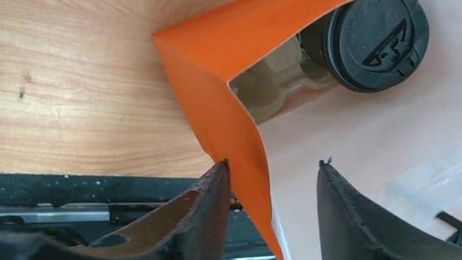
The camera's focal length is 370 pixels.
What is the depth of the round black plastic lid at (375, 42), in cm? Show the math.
True span ≈ 8.6 cm
Edges: (326, 62), (427, 22)
Apparent span = √((427 − 326)² + (62 − 22)²) = 109 px
Depth = focal length × true span ÷ apparent span = 370 × 8.6 ÷ 109 = 29.2 cm
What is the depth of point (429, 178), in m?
0.201
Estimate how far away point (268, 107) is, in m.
0.364
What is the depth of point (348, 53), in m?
0.277
